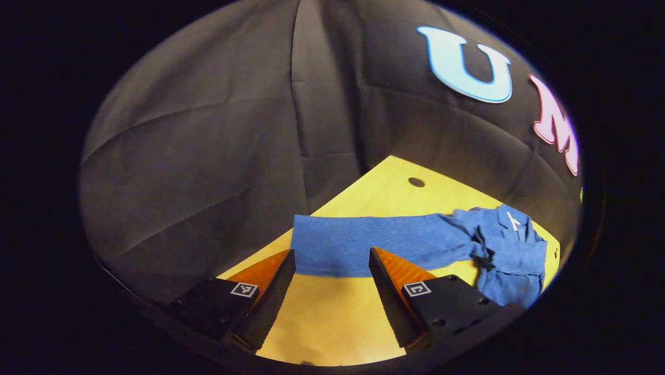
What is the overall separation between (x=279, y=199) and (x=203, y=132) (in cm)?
42.0

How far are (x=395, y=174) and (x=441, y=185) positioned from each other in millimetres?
166

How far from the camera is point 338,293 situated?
0.192 m

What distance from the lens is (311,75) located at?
503mm

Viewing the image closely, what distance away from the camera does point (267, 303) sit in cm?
6.8

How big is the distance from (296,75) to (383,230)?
0.645 metres

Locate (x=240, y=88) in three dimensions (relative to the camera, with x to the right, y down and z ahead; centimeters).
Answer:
(-30.0, -37.4, 40.4)

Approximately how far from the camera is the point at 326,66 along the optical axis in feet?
1.602

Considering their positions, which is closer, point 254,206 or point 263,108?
point 263,108

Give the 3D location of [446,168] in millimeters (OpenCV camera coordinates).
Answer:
(422, -82, 520)

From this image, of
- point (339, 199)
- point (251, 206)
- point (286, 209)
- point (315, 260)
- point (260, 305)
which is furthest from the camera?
point (286, 209)

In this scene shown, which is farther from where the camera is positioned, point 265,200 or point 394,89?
point 265,200

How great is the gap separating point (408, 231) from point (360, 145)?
1.732 ft

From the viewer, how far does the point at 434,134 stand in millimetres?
479

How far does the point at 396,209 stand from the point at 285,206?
48.4 centimetres

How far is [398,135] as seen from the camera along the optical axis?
22.74 inches

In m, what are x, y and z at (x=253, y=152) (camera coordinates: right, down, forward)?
(-0.273, -0.140, 0.532)

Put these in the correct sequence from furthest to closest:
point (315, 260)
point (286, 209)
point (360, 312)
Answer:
point (286, 209), point (315, 260), point (360, 312)

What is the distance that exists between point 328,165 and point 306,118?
0.843 feet

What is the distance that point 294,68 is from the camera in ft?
1.555

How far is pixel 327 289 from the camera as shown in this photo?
199 mm

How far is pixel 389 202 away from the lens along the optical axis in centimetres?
40.2
